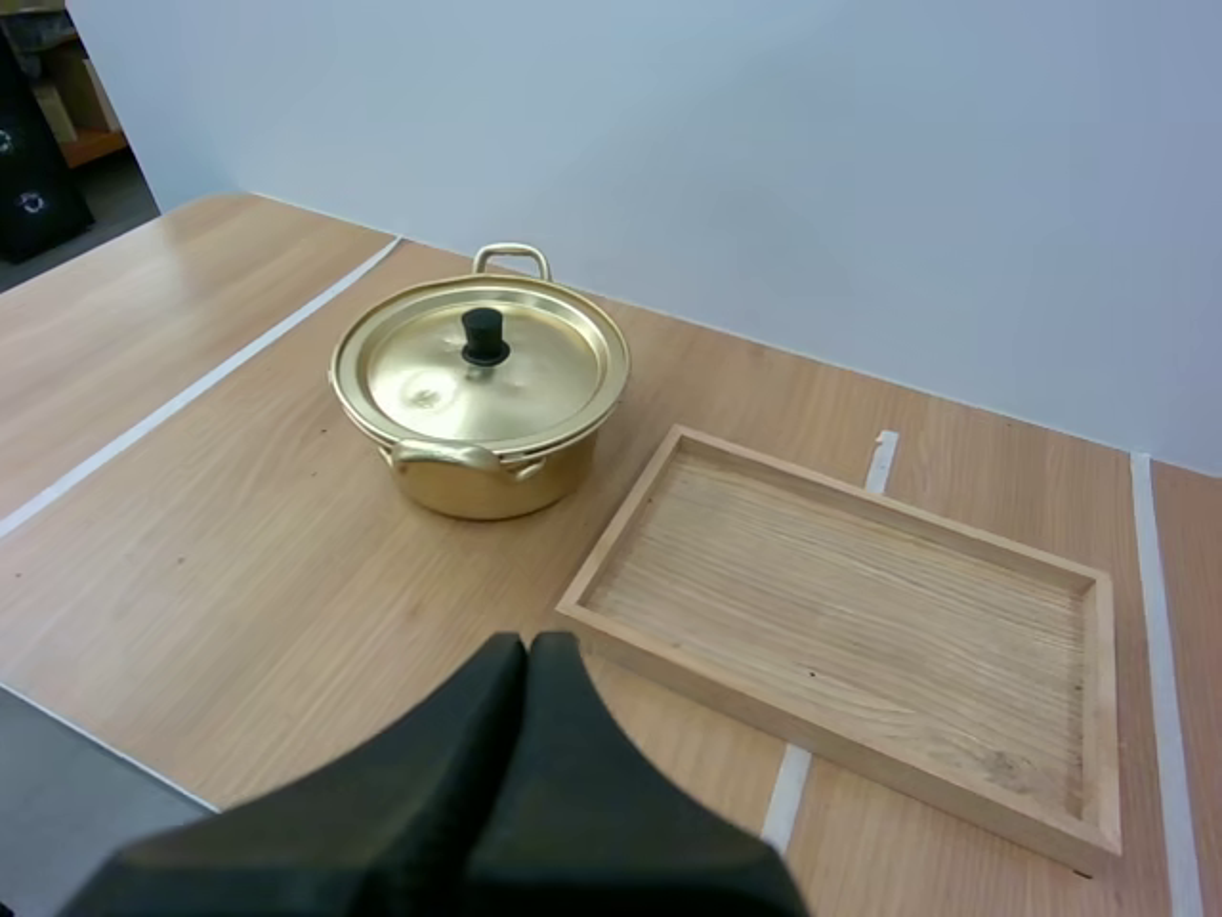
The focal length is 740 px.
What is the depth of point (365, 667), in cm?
36.6
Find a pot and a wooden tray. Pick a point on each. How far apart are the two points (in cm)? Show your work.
Pot: pixel (482, 377), depth ≈ 41.3 cm
Wooden tray: pixel (936, 654), depth ≈ 37.8 cm
Offset across the image ≈ 28.0 cm
Depth offset = 41.3 - 37.8 = 3.5 cm
Distance = √(offset across the image² + depth offset²) = √(28.0² + 3.5²) = 28.2 cm
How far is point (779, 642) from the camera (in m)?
0.38
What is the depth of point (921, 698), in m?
0.36
